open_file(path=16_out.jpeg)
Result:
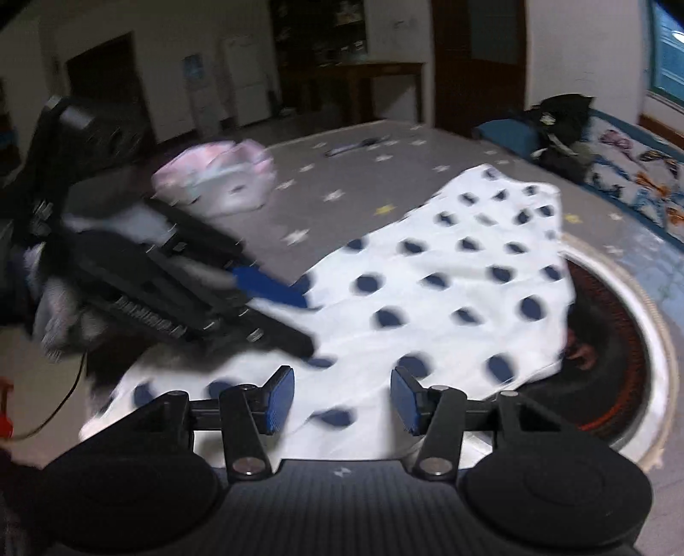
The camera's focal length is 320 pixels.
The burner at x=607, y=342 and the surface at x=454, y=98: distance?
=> roughly 104.9in
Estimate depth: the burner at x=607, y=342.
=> roughly 7.6in
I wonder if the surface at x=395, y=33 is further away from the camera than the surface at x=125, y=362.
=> yes
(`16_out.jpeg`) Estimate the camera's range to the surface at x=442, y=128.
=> roughly 92.5in
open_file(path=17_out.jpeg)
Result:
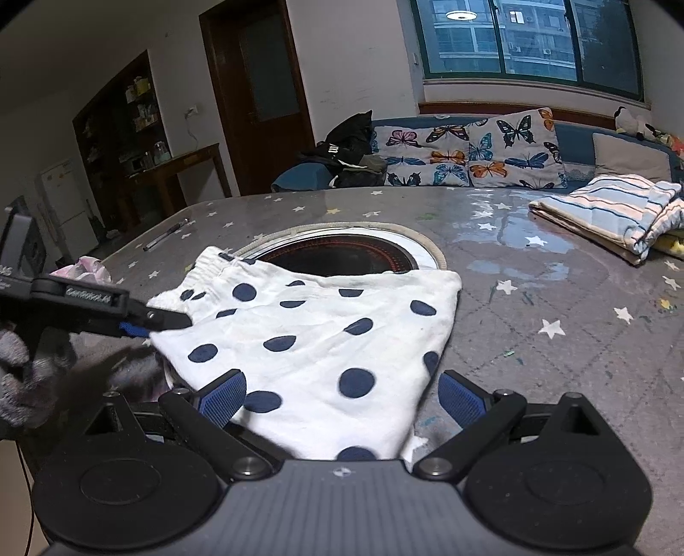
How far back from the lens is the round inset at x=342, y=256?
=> roughly 15.2in
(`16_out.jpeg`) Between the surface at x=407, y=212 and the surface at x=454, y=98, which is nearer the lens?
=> the surface at x=407, y=212
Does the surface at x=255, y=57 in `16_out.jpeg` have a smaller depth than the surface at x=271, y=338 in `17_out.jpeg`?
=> no
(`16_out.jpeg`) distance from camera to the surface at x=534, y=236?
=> roughly 11.0in
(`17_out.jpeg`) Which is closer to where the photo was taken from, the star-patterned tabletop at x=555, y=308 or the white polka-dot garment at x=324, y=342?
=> the white polka-dot garment
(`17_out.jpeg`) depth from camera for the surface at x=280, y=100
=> roughly 90.5in
